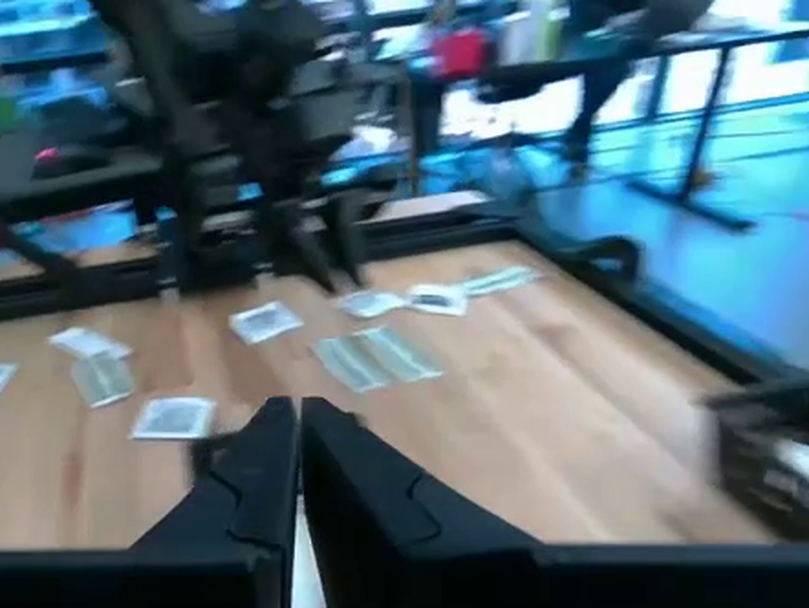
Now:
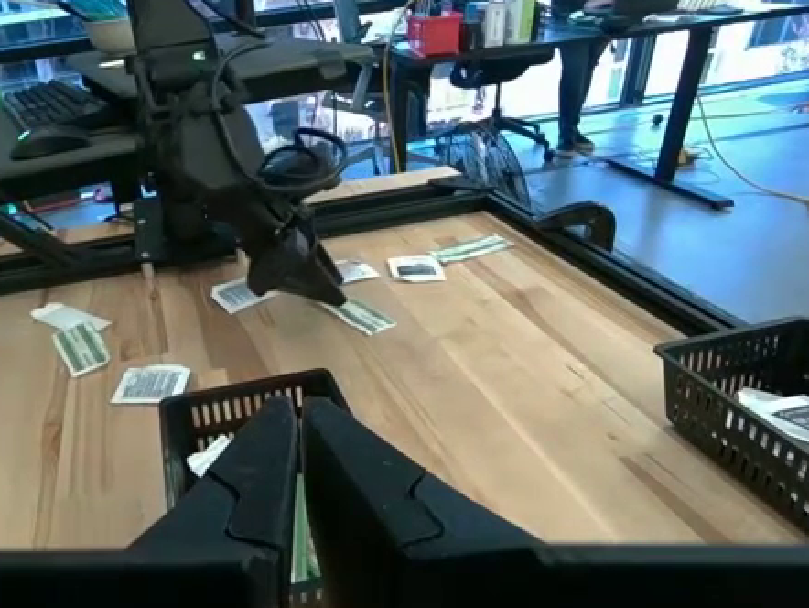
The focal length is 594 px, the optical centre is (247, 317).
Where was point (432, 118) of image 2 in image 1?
[444, 131]
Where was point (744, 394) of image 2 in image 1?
[794, 451]
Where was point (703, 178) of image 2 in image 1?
[726, 198]
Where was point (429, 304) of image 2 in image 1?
[455, 339]
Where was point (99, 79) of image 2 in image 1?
[121, 97]
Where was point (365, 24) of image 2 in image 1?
[379, 40]
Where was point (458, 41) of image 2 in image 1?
[478, 58]
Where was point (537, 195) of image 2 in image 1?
[553, 212]
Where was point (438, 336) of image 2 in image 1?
[465, 372]
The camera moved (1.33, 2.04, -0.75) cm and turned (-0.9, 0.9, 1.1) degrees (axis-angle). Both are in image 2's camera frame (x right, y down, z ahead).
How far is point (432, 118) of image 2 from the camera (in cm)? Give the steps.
Match in image 1: (444, 131)
Lens distortion: small
With the camera's turn undone = (444, 131) rotated by (0.9, -0.9, -1.1) degrees = (431, 118)
Shift in x = 431 - 432 = -1 px, too small to triangulate
Estimated depth ≈ 294.8 cm
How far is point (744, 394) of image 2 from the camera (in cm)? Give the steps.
Match in image 1: (794, 451)
Lens distortion: small
With the camera's turn undone = (794, 451) rotated by (0.9, -0.9, -1.1) degrees = (778, 429)
Shift in y = 429 - 394 = 35 px
Pixels from centre = 429 - 317 = 112 px
Depth = (focal length · move down - pixels from centre · move ahead) / shift = (594 · 2.04 - 112 · (-0.75)) / 35 = (1211.76 - (-84)) / 35 = 1295.76 / 35 = 37.0 cm
